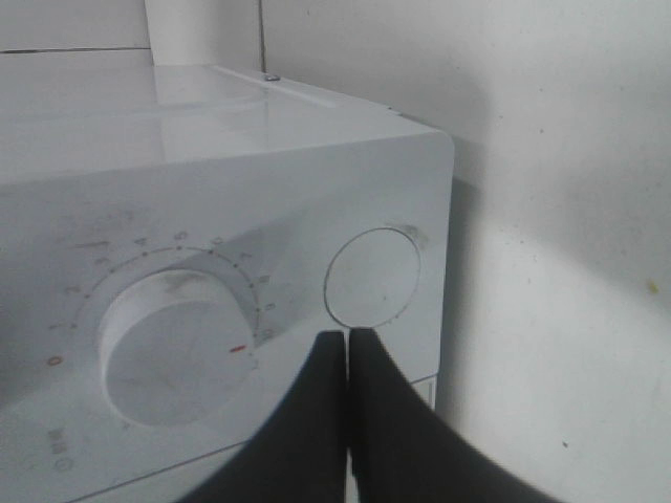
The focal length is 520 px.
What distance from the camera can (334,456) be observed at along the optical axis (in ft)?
0.23

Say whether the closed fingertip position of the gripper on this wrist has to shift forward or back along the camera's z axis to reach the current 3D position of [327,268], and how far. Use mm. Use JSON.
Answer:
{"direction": "forward", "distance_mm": 38}

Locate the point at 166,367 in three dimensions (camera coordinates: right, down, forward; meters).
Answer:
(-0.042, 0.033, 0.130)

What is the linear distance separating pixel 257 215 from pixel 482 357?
0.322 feet

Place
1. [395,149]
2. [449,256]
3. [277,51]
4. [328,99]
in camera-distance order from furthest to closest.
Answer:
[277,51], [328,99], [449,256], [395,149]

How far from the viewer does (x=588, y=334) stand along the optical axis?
145 mm

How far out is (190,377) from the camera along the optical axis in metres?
0.13

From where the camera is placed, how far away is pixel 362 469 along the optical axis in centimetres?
9.0

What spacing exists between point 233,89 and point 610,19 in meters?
0.18

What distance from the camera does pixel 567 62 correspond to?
0.14 meters

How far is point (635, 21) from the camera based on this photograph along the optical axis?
0.12 meters

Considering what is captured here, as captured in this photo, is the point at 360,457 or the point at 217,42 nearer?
the point at 360,457

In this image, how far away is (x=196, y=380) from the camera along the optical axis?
135 mm

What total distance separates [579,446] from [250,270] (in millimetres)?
106

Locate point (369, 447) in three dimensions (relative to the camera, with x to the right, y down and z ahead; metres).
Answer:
(0.005, 0.034, 0.083)

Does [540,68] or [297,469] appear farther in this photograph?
[540,68]

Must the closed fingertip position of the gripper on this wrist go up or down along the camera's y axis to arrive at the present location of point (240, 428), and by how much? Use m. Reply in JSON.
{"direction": "down", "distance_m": 0.031}

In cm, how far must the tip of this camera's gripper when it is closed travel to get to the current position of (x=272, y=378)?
5.0

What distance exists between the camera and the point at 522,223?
16.3cm

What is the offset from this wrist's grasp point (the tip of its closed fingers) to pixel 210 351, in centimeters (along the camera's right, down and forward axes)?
(-3.2, -0.1, 1.3)

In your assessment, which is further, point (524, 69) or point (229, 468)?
point (524, 69)

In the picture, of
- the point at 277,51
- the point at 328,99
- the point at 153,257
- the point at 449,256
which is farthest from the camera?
the point at 277,51

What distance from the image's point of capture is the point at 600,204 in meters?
0.14

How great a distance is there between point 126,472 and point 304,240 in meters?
0.09

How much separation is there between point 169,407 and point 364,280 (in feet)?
0.22

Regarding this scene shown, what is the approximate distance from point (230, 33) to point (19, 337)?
0.37 metres

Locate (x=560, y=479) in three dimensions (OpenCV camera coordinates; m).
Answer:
(0.067, 0.074, 0.159)
